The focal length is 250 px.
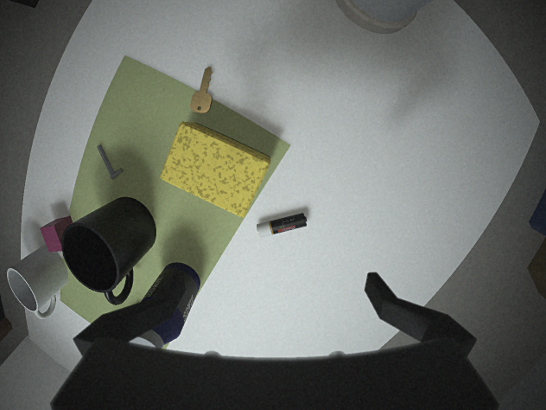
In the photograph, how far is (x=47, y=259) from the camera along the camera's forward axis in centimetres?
25.6

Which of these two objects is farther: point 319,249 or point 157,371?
point 319,249

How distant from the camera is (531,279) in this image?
3.460 ft

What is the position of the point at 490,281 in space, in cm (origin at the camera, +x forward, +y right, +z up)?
(103.3, 127.8, -43.1)

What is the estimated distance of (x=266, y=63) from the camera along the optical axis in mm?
217

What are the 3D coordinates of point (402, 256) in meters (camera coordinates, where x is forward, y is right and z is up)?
(0.277, 0.159, -0.062)

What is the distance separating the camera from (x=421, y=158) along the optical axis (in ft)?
0.794

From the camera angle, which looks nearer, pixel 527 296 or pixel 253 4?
pixel 253 4

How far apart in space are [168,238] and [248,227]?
94mm

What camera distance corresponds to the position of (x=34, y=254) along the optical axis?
0.803 feet

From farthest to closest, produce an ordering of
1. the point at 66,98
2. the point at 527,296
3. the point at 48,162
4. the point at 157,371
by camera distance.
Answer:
the point at 527,296 → the point at 48,162 → the point at 66,98 → the point at 157,371

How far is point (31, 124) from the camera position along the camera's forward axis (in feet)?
2.576

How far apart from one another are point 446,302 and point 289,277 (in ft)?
4.190

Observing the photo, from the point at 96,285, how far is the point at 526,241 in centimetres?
189.7

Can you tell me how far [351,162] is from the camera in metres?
0.245

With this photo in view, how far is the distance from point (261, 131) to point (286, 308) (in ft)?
0.697

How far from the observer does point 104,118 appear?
22.7 centimetres
